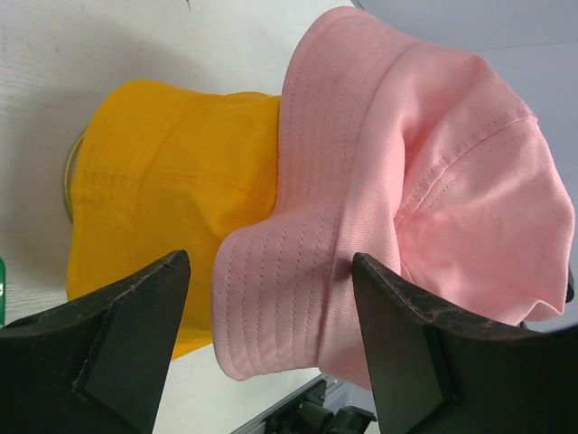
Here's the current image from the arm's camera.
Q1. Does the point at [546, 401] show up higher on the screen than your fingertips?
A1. No.

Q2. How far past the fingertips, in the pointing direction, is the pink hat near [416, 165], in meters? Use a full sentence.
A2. The approach-axis offset between the TCP and the pink hat is 0.043 m.

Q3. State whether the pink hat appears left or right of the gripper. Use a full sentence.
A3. The pink hat lies to the gripper's right.

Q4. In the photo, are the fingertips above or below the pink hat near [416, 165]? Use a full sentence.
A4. In the photo, the fingertips are below the pink hat near [416, 165].

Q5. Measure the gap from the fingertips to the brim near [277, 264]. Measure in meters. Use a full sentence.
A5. From the fingertips, the distance to the brim near [277, 264] comes to 0.008 m.

